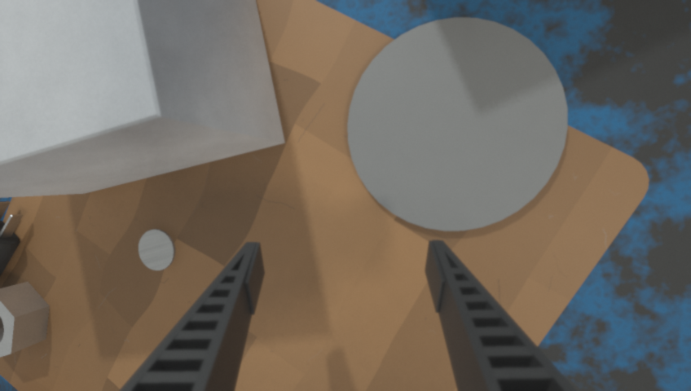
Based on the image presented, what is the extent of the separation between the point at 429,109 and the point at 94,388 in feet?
0.840

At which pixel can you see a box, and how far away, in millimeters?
(128,90), 109 millimeters

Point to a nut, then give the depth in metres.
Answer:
[21,318], 0.222 metres

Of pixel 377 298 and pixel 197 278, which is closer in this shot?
pixel 377 298

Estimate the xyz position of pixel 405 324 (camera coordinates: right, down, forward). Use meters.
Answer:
(0.029, 0.062, 0.183)

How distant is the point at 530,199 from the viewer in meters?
0.162

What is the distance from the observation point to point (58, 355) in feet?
0.780

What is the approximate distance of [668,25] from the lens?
151mm

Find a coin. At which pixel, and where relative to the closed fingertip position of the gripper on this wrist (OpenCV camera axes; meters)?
[156, 249], offset (-0.106, 0.008, 0.072)

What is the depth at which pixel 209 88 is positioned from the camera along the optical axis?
0.442 feet

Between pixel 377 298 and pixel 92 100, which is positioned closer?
pixel 92 100

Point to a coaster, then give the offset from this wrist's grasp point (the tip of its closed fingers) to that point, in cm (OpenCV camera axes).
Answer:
[457, 124], offset (5.0, -5.5, 2.7)

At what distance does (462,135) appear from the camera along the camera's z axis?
0.168m

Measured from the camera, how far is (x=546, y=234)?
0.165 m

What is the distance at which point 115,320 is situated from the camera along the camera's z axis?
8.88 inches

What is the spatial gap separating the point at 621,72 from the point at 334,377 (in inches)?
7.50

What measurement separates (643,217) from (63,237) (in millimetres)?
306

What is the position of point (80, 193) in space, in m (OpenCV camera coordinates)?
(-0.156, -0.001, 0.222)

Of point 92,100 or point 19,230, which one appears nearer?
point 92,100

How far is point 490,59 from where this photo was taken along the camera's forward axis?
163mm

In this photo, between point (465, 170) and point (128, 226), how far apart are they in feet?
0.621
